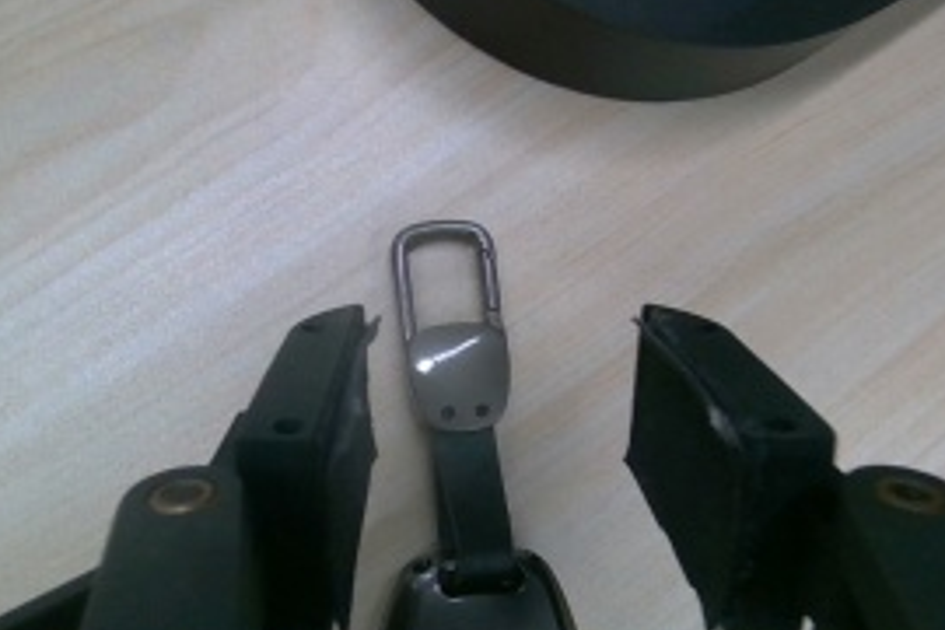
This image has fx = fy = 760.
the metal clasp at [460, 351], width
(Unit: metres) 0.020 metres
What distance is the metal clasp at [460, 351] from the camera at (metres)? 0.146 metres
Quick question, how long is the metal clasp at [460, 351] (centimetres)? 4.3 centimetres
